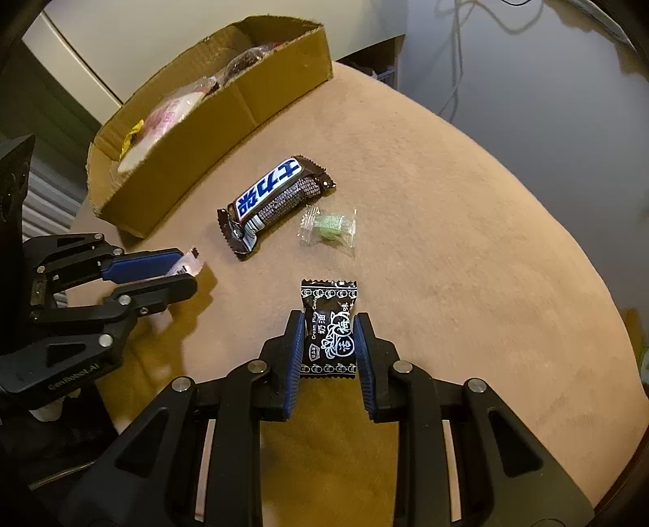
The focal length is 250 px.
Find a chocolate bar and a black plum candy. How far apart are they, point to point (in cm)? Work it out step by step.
Chocolate bar: at (276, 203), depth ≈ 15.4 cm
Black plum candy: at (329, 328), depth ≈ 11.9 cm
Offset in the image plane ≈ 7.7 cm
Depth offset = 15.4 - 11.9 = 3.5 cm
Distance = √(offset in the image plane² + depth offset²) = √(7.7² + 3.5²) = 8.5 cm
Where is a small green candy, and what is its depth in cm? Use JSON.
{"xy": [329, 227], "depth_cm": 15.8}
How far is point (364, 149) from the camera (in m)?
0.17
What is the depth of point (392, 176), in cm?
16.2
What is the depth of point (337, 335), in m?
0.12
